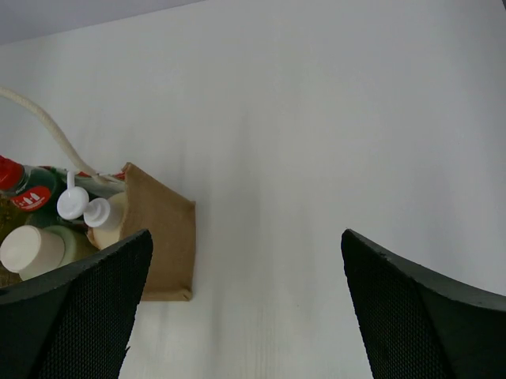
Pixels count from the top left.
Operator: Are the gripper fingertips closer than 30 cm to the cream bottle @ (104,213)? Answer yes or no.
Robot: yes
